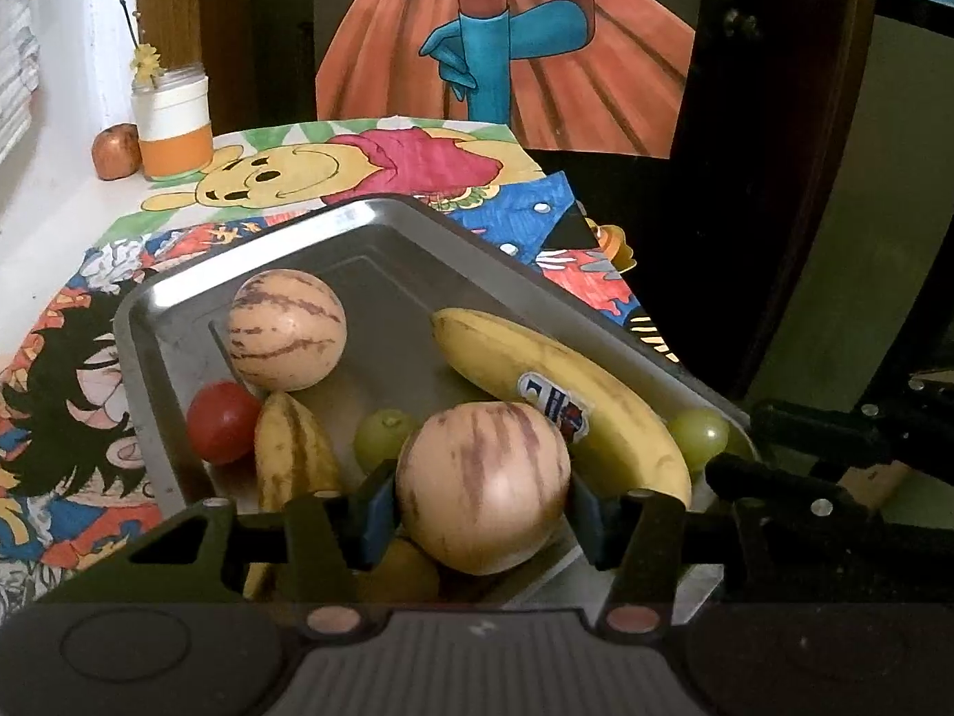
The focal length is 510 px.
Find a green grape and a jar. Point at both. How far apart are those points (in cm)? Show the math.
Green grape: pixel (384, 431), depth: about 17.3 cm
Jar: pixel (170, 107), depth: about 37.3 cm
Gap across the image: about 35.9 cm
Depth gap = 37.3 - 17.3 = 20.0 cm
Straight-line distance = sqrt(gap across the image^2 + depth gap^2) = sqrt(35.9^2 + 20.0^2) = 41.1 cm
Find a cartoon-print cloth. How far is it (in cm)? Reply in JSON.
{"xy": [56, 465], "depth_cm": 16.2}
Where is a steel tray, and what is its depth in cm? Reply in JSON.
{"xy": [396, 260], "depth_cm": 29.1}
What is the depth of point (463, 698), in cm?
4.6
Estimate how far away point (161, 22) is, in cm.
38.7
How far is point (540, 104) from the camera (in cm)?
72.7
